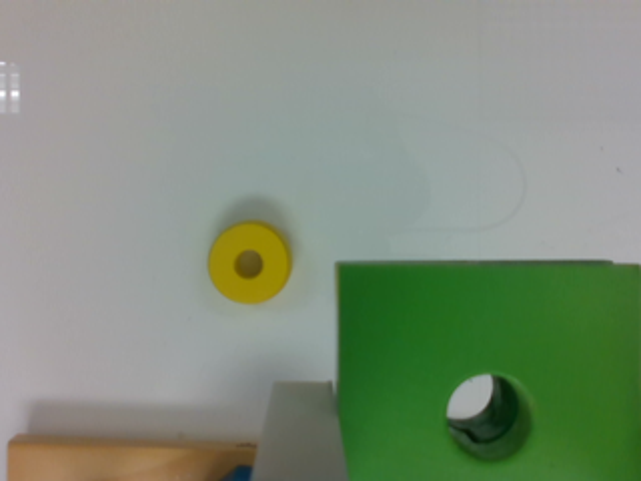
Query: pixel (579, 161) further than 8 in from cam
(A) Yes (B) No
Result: A
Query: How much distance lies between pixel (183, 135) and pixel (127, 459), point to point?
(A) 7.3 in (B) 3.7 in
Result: A
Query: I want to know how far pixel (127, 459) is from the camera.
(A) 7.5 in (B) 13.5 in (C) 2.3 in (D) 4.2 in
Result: B
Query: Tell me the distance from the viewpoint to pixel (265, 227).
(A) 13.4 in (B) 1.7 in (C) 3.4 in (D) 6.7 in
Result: A
